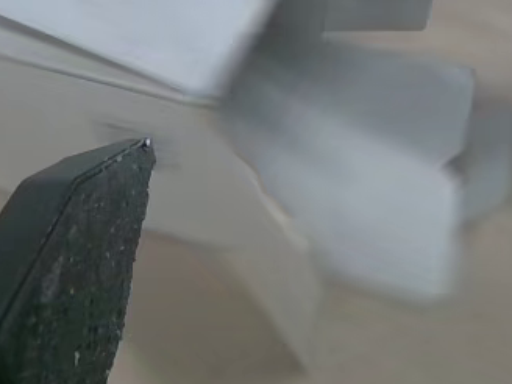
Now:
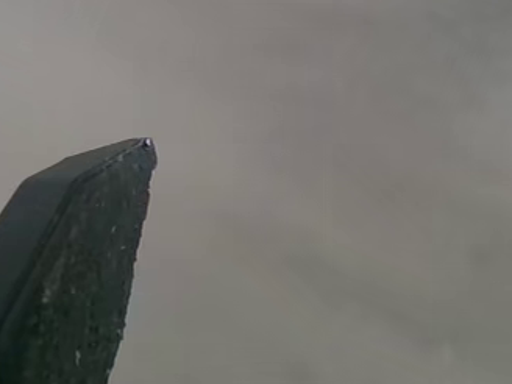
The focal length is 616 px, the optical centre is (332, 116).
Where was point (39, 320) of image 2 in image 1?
on the gripper
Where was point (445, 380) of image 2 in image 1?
out of view
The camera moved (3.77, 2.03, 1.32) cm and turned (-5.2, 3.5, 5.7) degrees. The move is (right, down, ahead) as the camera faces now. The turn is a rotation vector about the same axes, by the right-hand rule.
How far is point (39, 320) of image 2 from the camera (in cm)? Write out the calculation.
In image 1: it moves with the camera, so can't triangulate
Estimated depth ~ 6.0 cm
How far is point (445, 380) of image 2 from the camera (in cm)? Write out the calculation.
In image 1: out of view, so can't triangulate
Estimated depth ~ 14.3 cm
